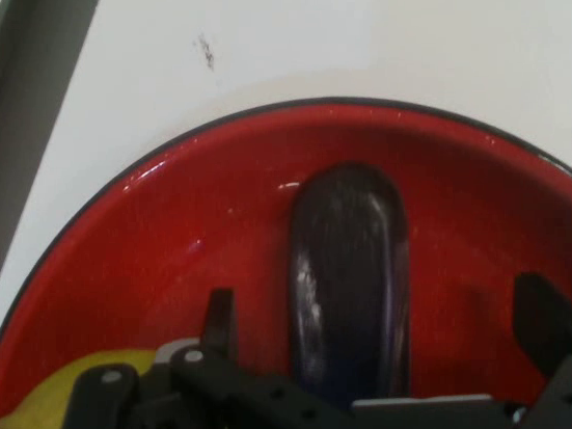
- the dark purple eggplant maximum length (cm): 8.0
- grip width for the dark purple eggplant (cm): 3.9
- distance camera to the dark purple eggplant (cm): 21.0
